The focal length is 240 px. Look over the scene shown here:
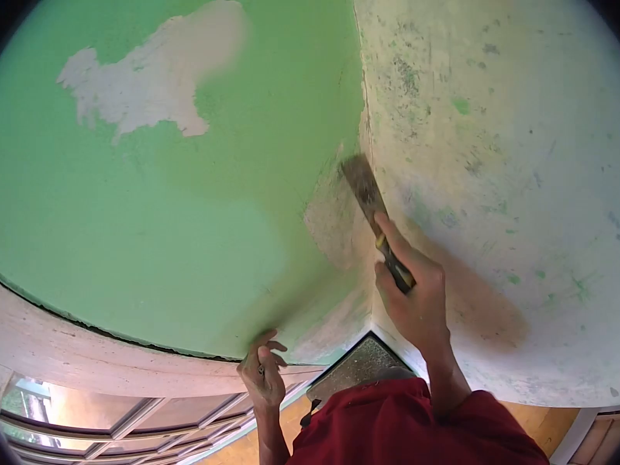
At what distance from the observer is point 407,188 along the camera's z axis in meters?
0.24

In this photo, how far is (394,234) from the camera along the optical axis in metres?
0.23

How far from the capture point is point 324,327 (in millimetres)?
555

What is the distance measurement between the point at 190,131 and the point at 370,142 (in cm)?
17.9

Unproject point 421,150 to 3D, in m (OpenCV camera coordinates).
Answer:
(0.097, -0.073, 0.184)

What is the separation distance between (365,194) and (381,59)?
0.441 ft

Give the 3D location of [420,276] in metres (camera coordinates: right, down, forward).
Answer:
(0.109, 0.043, 0.215)

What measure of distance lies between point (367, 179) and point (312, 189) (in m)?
0.06

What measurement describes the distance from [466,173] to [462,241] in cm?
9.1

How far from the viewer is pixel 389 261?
24.4cm

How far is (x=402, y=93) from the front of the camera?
0.507 feet

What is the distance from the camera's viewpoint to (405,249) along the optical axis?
0.22 metres

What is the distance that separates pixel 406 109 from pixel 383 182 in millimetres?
112

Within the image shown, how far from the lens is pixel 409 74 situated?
134 mm

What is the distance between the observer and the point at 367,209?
0.23 m

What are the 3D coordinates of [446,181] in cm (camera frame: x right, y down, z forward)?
(12.0, -4.7, 18.3)

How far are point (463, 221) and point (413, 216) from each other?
0.237 ft

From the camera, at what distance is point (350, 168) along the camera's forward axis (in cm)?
22.8
